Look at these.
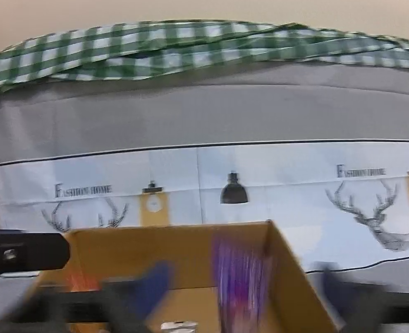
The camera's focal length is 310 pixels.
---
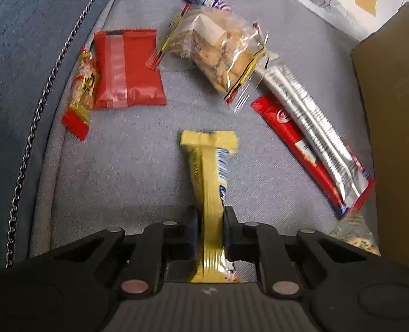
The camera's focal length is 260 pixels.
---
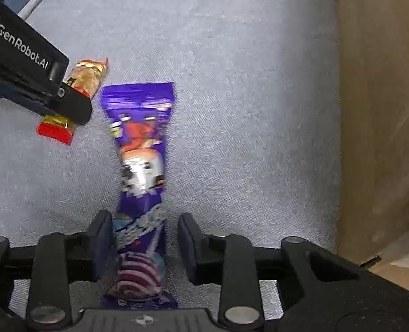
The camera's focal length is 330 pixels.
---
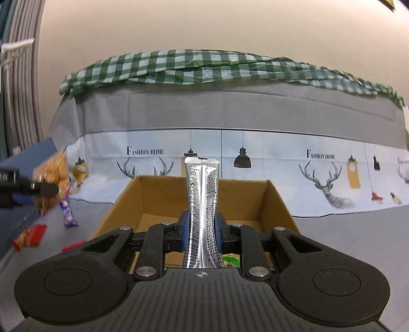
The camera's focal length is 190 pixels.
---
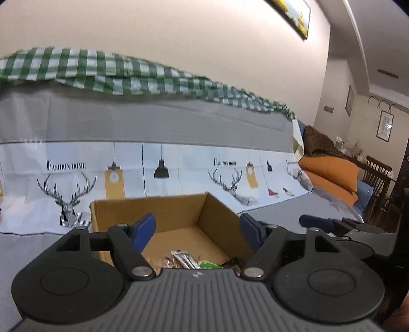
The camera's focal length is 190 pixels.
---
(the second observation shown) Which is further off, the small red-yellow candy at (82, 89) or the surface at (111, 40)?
the surface at (111, 40)
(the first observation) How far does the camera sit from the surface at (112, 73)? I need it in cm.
61.0 centimetres
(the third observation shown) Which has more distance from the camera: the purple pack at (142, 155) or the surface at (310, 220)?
the surface at (310, 220)
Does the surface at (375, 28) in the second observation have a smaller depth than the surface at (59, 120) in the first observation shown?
yes
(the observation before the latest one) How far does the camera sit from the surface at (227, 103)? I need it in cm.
60.4 centimetres
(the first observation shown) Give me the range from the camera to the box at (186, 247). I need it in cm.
40.8 centimetres
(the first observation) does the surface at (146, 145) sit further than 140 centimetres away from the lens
no
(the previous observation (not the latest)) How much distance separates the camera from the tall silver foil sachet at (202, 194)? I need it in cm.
12.9 centimetres
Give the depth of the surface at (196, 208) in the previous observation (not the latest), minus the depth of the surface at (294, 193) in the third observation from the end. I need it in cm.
-6.7 centimetres
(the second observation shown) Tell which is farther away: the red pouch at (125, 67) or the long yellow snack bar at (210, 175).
the red pouch
